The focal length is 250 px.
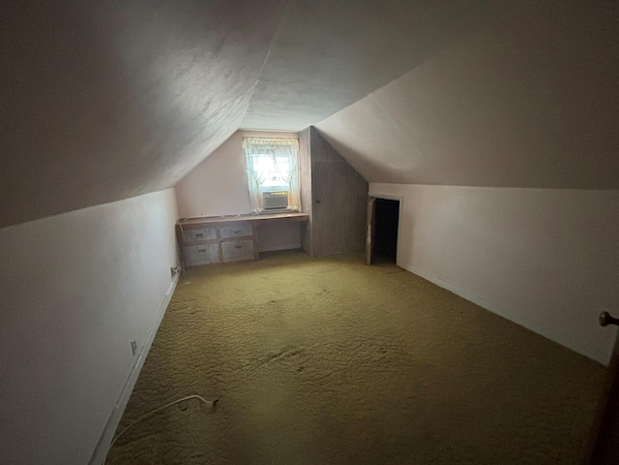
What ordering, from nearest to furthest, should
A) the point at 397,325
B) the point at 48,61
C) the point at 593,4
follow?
the point at 48,61 < the point at 593,4 < the point at 397,325

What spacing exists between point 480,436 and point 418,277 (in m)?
2.40

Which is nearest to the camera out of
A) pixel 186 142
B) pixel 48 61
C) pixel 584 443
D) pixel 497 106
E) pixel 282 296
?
pixel 48 61

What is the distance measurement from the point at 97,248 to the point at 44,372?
0.68 meters

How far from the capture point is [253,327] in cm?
243

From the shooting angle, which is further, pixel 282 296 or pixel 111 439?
pixel 282 296

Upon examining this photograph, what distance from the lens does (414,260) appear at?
376 centimetres

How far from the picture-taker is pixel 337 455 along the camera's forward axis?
128 centimetres

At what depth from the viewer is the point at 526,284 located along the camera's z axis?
7.65 ft

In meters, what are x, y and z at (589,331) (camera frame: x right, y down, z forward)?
(2.12, 0.75, 1.92)

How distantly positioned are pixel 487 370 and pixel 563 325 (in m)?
0.87

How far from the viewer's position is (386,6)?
1.26m

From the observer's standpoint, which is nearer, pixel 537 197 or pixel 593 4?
pixel 593 4

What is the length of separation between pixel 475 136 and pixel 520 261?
1.26 m

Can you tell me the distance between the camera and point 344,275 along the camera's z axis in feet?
12.2

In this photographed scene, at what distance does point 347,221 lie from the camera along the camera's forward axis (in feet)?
15.2

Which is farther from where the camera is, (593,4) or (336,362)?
(336,362)

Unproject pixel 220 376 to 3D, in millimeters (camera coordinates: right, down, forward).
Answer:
(-641, 1029, 1823)

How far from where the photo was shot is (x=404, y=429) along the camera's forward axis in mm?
1403

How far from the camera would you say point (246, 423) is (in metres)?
1.46

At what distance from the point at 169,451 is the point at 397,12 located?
100 inches

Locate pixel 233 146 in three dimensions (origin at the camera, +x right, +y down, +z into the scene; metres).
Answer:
(-1.32, -1.48, 4.41)

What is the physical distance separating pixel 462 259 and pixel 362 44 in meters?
2.51
